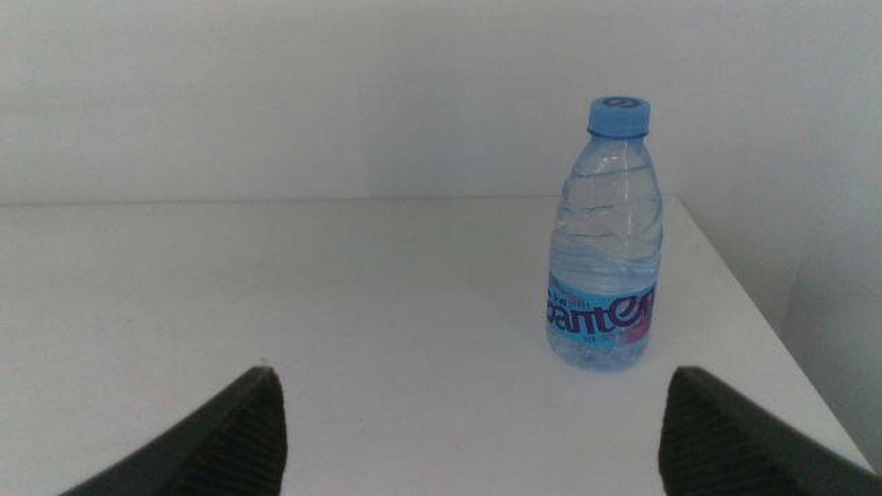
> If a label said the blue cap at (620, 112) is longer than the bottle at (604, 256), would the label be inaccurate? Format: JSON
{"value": "yes"}
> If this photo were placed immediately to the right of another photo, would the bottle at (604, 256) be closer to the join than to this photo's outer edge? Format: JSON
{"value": "no"}
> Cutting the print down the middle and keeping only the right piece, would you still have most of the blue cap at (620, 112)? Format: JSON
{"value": "yes"}
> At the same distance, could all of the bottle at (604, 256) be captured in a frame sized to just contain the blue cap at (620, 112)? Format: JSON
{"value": "no"}
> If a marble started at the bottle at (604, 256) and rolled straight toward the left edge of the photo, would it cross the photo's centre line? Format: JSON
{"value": "yes"}
